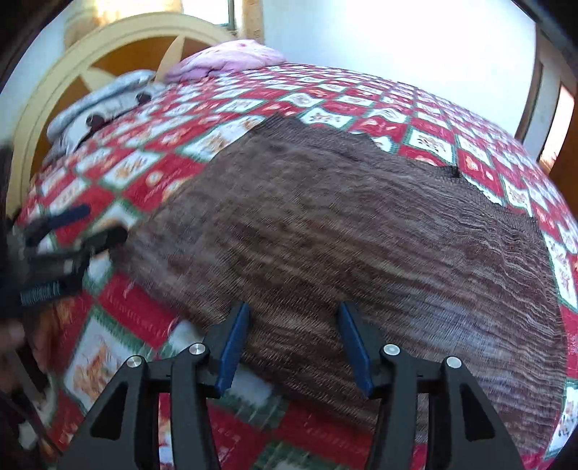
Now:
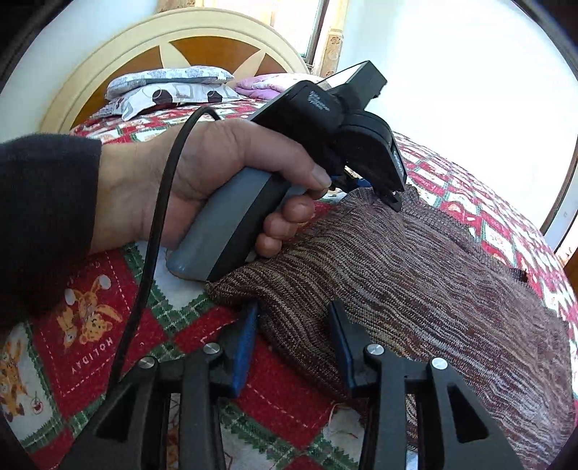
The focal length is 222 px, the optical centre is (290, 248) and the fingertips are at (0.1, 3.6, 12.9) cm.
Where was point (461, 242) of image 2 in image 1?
[346, 153]
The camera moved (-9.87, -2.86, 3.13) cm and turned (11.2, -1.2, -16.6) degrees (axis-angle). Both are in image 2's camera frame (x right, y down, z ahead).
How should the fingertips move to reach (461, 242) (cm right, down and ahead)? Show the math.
Match in image 1: (346, 153)
Lens distortion: too large to triangulate
Estimated depth ≈ 18.3 cm
Right of the camera ≈ 18.0 cm
Down from the camera ≈ -0.6 cm
From the fingertips = (right, down, depth) - fingertips = (18.0, -0.6, 18.3) - (0.1, 3.6, 12.9) = (17.9, -4.2, 5.4) cm
Is that point where the fingertips would close? no
